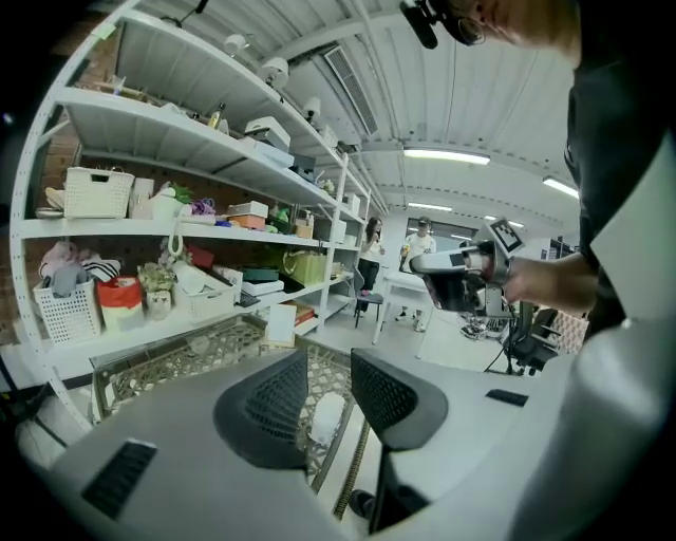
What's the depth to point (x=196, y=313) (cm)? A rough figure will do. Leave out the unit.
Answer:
54
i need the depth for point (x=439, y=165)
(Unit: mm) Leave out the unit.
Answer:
2288
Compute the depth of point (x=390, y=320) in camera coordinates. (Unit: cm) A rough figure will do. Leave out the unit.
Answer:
225
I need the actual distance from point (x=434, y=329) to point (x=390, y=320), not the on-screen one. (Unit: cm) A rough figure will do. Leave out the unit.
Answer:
71
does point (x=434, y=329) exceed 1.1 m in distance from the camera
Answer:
yes
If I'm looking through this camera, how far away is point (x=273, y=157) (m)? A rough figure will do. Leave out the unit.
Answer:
0.72
